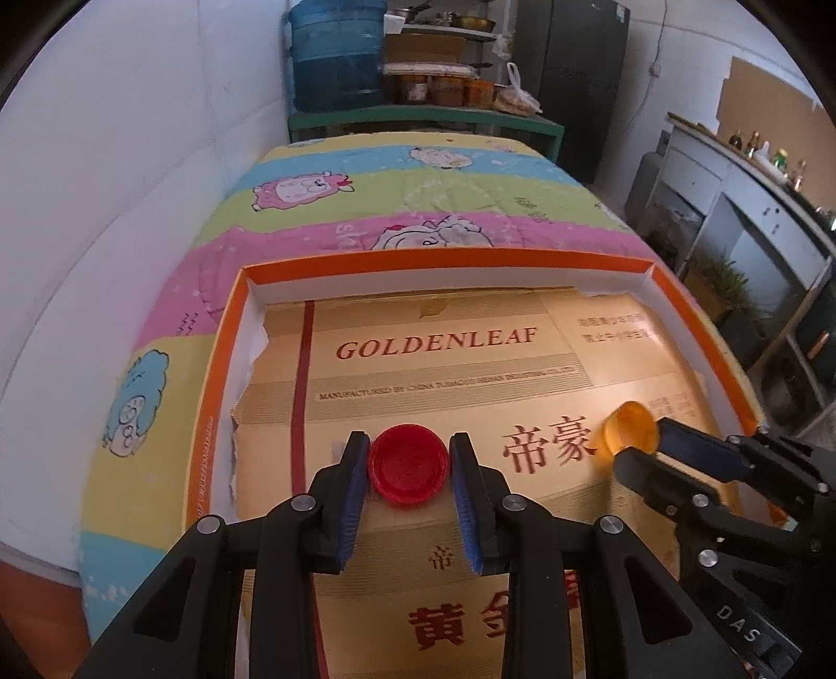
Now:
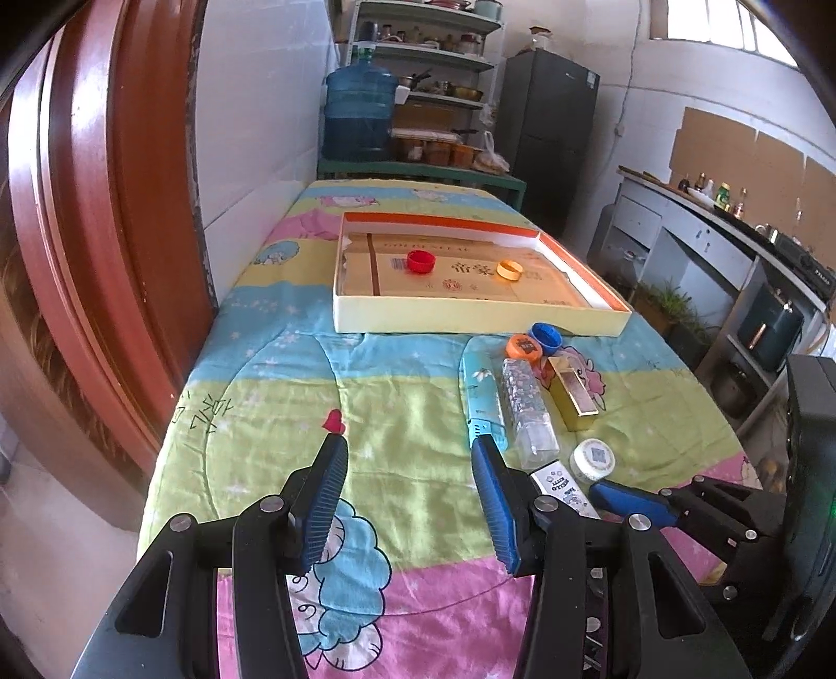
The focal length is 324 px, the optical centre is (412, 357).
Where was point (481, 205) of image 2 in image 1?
[524, 171]
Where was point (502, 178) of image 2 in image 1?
[534, 121]
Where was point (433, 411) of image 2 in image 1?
out of view
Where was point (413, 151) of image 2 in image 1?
[414, 90]
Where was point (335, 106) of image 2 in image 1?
[305, 46]
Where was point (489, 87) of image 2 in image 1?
[502, 17]
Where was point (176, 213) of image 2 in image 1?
out of view
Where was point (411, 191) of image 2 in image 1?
[412, 153]
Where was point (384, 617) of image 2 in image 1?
out of view
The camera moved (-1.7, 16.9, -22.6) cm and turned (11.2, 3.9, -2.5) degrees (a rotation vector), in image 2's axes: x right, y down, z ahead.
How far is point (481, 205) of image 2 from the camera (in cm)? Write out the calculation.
In image 1: (524, 171)
Lens distortion: too large to triangulate
Depth by eye ~ 66.8 cm
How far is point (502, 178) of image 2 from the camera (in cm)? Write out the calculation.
In image 1: (534, 121)
Lens distortion: too large to triangulate
Depth by eye ~ 109.6 cm
